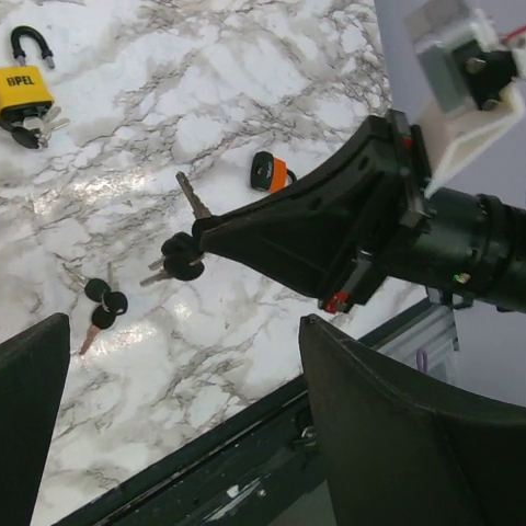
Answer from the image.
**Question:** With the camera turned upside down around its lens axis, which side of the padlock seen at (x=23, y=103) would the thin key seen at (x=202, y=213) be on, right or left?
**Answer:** Left

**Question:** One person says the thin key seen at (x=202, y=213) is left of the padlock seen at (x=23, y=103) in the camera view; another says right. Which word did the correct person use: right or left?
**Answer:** Right

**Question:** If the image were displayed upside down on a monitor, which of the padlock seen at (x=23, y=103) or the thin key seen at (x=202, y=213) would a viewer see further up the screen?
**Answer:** The thin key

